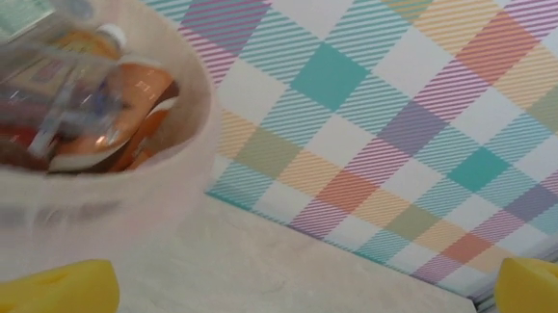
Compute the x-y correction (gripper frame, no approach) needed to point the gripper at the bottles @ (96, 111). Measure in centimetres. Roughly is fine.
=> 15 to the left; 3 down
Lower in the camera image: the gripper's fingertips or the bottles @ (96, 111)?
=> The gripper's fingertips
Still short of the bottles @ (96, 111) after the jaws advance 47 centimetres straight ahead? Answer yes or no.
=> No
